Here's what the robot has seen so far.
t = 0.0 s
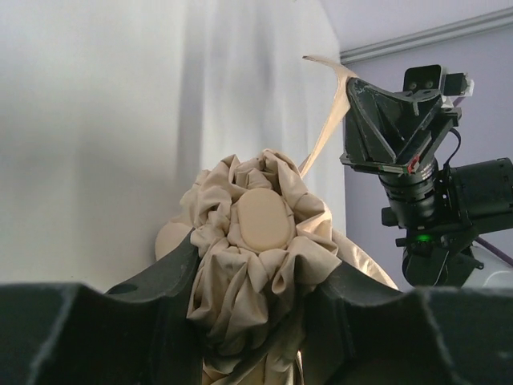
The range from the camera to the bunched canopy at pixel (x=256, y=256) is nine centimetres.
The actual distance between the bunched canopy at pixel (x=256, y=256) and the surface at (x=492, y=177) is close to thirty-three centimetres.
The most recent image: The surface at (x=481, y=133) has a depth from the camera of seventy-one centimetres.
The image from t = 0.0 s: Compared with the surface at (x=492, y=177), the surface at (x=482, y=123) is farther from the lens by forty centimetres.
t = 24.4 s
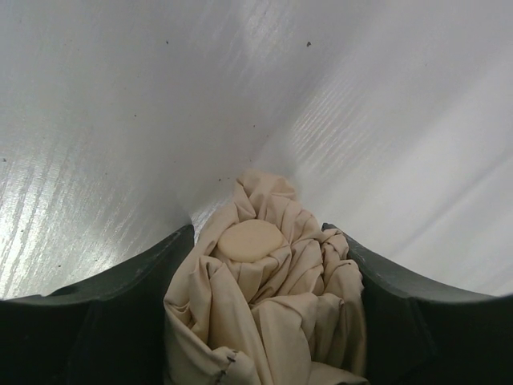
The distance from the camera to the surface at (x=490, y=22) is twelve centimetres.
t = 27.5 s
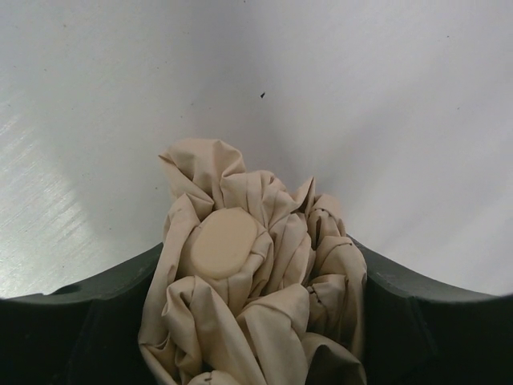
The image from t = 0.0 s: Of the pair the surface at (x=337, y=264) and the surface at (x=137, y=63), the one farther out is the surface at (x=137, y=63).
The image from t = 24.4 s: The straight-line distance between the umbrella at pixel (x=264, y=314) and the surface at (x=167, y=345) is three centimetres.
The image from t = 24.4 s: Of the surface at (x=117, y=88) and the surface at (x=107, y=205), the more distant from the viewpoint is the surface at (x=107, y=205).
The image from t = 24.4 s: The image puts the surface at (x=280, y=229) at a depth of eleven centimetres.
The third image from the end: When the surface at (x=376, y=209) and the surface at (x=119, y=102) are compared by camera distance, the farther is the surface at (x=376, y=209).
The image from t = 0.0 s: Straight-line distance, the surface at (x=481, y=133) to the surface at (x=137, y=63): seventy-eight centimetres.
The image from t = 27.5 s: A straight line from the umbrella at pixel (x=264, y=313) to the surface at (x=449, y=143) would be sixteen centimetres long.
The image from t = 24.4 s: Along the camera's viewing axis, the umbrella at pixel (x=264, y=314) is eight centimetres out.
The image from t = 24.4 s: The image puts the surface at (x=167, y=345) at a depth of eight centimetres.
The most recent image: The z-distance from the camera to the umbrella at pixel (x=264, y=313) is eight centimetres.
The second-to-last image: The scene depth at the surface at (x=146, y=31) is nine centimetres.
